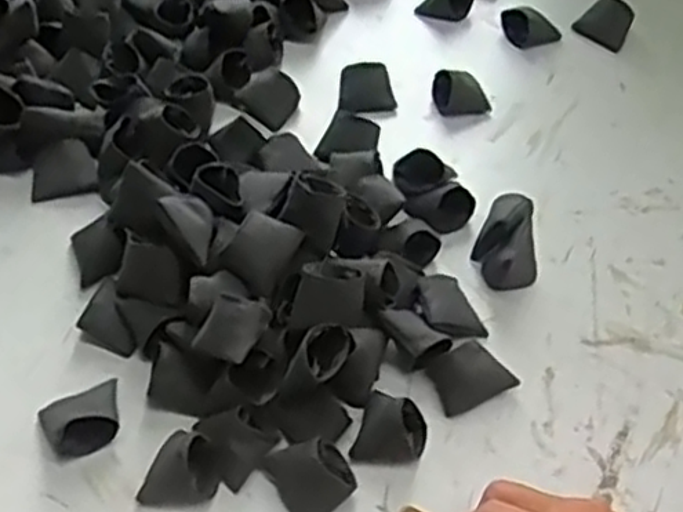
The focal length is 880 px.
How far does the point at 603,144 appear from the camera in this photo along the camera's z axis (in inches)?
24.73

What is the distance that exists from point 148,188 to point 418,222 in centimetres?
17.1

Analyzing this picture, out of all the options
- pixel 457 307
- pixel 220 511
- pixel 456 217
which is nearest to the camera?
pixel 220 511

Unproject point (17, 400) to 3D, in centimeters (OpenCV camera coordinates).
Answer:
(-18.2, 8.2, 50.3)

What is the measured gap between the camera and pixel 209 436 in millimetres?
457

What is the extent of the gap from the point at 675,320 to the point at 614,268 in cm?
4.9

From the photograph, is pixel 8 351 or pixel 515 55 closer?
pixel 8 351

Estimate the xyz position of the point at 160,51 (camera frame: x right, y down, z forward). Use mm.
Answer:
(-132, -149, 648)

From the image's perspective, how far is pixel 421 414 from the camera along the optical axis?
49.1 centimetres

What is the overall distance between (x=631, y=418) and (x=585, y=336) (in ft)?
0.192

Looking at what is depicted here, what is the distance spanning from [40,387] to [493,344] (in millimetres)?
263

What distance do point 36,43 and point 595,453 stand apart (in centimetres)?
48.9

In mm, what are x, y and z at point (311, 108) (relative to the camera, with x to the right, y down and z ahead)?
(-23, -111, 661)

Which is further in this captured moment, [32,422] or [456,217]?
[456,217]

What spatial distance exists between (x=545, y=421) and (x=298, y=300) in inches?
6.07

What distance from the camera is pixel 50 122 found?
0.600 metres

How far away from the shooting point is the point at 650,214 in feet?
1.937

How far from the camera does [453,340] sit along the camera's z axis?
0.508 meters

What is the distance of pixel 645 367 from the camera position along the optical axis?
20.28 inches

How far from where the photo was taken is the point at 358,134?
2.027 ft

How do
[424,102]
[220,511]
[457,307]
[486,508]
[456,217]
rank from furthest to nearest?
[424,102] → [456,217] → [457,307] → [220,511] → [486,508]

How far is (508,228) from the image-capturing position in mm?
537
